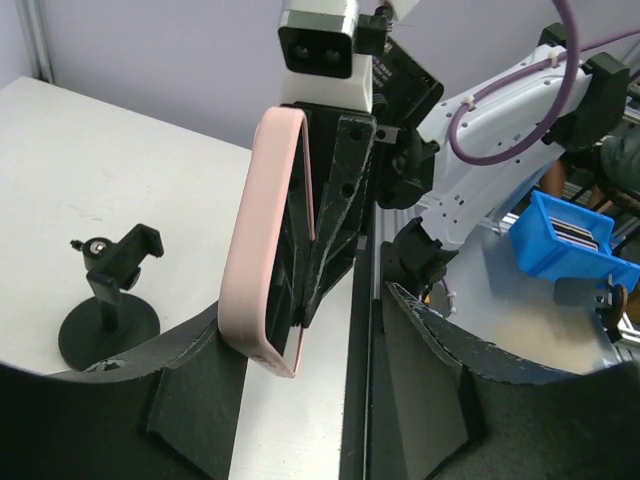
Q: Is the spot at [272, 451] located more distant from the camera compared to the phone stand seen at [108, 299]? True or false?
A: true
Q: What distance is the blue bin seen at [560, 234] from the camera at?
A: 82.6 centimetres
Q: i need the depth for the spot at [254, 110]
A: 81.2 centimetres
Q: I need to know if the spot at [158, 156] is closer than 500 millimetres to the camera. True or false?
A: false
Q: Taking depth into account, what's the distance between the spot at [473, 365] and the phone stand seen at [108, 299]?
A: 34.3 centimetres
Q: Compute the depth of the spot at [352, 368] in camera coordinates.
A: 56.3 centimetres
